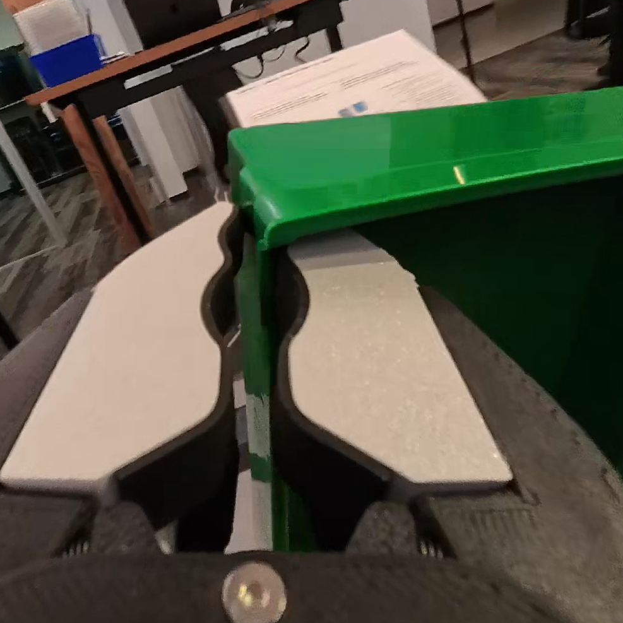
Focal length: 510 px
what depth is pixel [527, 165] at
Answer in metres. 0.122m
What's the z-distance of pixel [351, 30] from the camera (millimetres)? 4356mm
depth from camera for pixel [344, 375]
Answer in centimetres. 8.0cm
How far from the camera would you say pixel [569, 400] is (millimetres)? 291mm
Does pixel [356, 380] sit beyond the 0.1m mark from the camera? No
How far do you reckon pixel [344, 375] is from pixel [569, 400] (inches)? 9.8in
